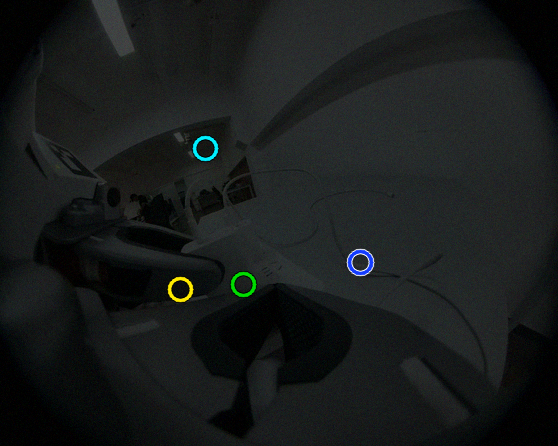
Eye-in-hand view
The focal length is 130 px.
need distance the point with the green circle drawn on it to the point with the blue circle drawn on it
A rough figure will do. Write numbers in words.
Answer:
fifteen centimetres
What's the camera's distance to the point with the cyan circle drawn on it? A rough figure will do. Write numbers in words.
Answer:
four hundred eighty-three centimetres
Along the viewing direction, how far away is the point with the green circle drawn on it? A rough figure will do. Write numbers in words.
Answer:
twelve centimetres
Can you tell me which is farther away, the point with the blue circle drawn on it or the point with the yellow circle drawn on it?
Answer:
the point with the blue circle drawn on it
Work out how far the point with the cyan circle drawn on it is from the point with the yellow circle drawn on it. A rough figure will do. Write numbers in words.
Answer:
six hundred fifty-six centimetres
